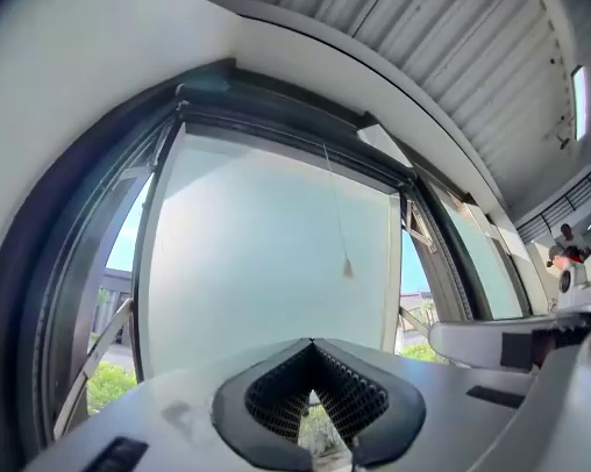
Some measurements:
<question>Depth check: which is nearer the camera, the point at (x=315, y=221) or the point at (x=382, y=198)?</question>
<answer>the point at (x=315, y=221)</answer>
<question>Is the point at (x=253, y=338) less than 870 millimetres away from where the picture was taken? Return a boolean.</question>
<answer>true</answer>
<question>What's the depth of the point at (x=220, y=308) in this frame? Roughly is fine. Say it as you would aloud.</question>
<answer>three hundred eighty-three millimetres</answer>
